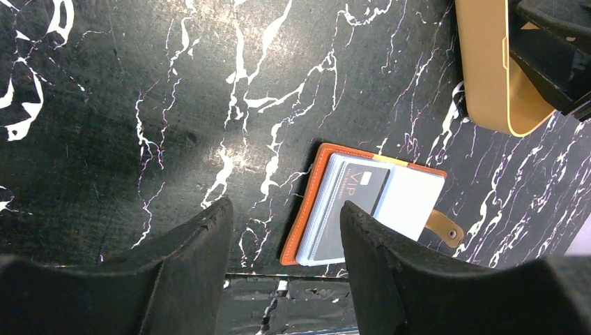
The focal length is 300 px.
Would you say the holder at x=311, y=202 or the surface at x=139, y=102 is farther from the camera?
the holder at x=311, y=202
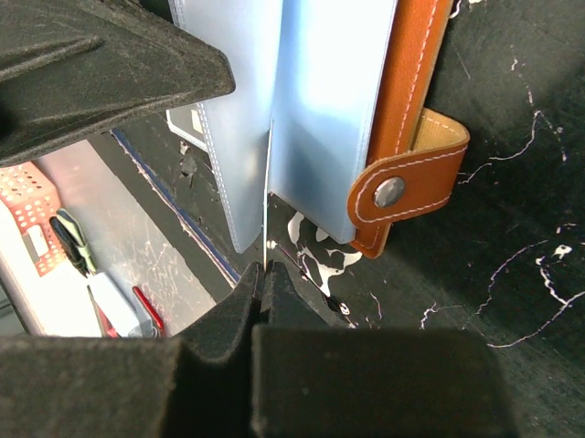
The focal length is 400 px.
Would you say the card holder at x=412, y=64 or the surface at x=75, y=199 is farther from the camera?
the surface at x=75, y=199
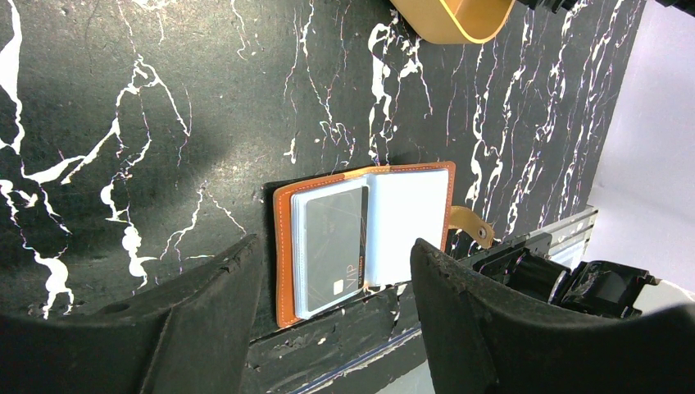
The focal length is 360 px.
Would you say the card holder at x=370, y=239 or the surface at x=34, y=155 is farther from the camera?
the card holder at x=370, y=239
